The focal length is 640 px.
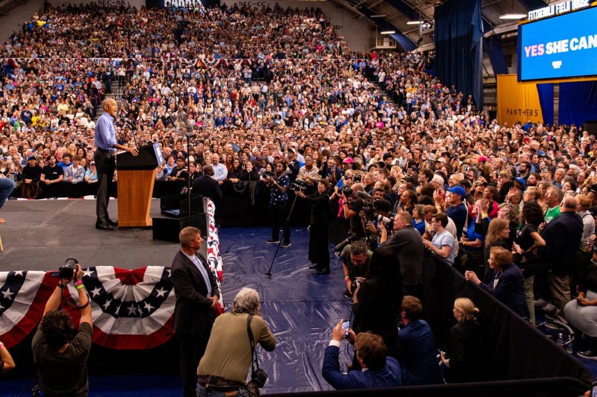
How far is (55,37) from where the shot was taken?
31.8m

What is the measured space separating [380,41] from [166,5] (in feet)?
41.9

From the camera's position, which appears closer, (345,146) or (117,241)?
(117,241)

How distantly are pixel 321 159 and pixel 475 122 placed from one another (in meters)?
10.4

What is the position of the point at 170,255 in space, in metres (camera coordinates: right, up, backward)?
(-1.35, -0.59, -6.80)

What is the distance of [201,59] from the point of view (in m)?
26.2

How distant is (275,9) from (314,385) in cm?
3245

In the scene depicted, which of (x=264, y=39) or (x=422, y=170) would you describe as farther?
(x=264, y=39)

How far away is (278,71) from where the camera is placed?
87.7 ft

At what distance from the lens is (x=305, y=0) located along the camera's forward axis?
37216mm

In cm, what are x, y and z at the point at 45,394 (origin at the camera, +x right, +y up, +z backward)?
(-178, -137, -459)

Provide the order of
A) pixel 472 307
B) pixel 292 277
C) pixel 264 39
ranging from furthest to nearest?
pixel 264 39 > pixel 292 277 > pixel 472 307

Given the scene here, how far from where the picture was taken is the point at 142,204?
791cm

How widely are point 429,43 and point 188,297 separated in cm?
2984

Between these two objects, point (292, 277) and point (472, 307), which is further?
point (292, 277)

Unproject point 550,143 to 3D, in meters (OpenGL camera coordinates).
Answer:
(6.25, 1.38, -15.86)

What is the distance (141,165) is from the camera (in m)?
7.44

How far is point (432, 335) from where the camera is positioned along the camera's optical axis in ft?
15.9

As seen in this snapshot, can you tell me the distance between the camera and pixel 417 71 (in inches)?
1115

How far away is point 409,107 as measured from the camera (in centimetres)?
2511

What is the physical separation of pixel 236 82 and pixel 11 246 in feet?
62.2

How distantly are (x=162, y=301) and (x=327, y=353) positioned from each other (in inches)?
98.6

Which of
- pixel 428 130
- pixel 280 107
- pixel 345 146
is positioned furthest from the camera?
pixel 280 107
